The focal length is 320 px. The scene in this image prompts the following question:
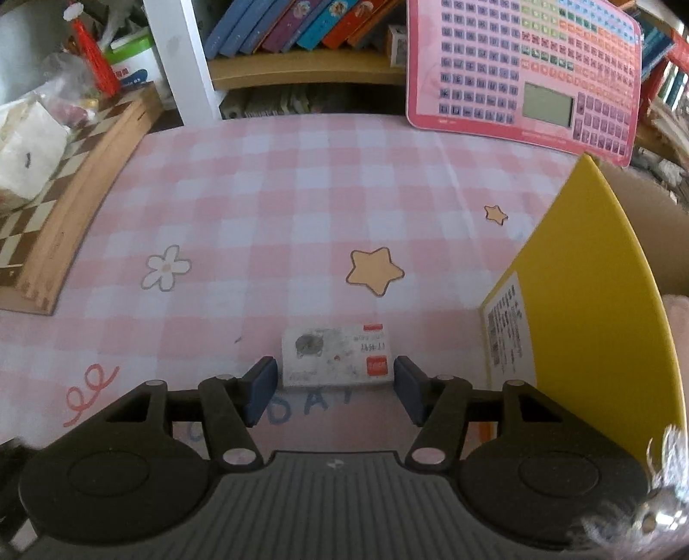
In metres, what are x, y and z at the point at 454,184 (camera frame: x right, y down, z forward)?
(0.098, -0.082, 0.235)

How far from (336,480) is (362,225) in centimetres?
18.3

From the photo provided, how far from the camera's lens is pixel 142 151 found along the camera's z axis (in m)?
0.280

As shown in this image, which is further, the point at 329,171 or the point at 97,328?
the point at 329,171

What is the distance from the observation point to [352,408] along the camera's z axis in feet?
0.513

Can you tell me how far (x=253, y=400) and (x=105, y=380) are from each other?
137 millimetres

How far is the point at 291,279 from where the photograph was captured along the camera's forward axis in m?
0.195

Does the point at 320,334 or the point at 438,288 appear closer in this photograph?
the point at 320,334

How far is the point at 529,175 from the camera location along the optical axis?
0.244m

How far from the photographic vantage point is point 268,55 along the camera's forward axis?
0.983 ft

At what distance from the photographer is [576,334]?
0.288ft

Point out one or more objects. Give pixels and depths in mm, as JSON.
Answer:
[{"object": "yellow cardboard container", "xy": [577, 276], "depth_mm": 89}, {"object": "pink toy keyboard", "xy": [526, 73], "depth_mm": 224}, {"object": "small white card box", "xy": [338, 362], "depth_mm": 154}]

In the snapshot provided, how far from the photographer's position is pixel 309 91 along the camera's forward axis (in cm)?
32.7

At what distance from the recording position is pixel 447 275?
19.4cm

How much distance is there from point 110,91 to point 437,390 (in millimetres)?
428

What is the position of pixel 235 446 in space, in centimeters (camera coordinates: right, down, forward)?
(-2.0, 3.4, 6.0)

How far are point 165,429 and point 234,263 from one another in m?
0.150

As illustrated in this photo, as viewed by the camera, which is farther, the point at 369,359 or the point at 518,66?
the point at 518,66
